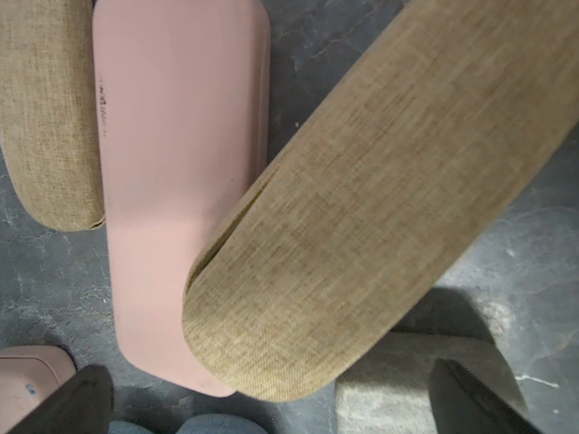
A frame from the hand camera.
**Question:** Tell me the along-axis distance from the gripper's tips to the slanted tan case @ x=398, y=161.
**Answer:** It's 0.020 m.

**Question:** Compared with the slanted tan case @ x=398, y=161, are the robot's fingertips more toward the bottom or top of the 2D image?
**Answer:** The robot's fingertips are nearer the bottom of the 2D image than the slanted tan case @ x=398, y=161.

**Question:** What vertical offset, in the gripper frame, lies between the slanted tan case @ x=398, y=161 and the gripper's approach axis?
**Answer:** Moving 0.054 m up aligns it.

